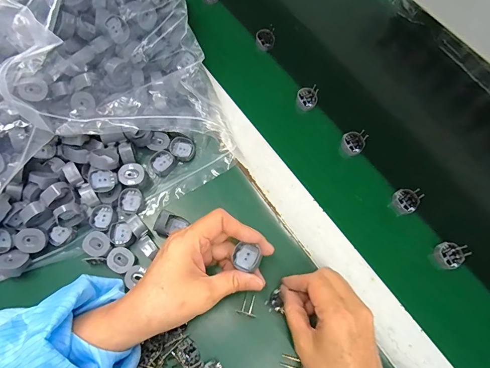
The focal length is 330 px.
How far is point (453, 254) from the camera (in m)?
0.360
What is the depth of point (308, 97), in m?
0.432
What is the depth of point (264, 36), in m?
0.465
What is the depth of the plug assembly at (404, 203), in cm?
39.8
